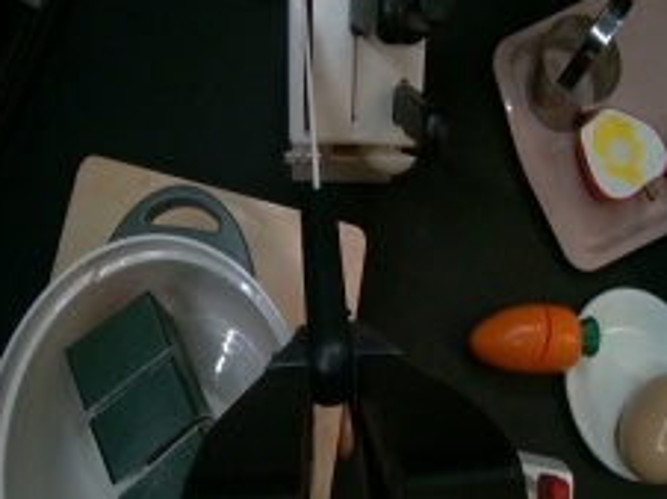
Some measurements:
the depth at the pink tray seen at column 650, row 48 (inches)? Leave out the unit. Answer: 13.7
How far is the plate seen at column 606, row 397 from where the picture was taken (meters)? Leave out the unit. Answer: 0.308
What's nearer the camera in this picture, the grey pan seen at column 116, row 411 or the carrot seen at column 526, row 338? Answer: grey pan
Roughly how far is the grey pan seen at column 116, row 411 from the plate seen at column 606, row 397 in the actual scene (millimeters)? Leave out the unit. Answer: 303
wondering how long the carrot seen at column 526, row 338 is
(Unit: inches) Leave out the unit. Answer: 3.1
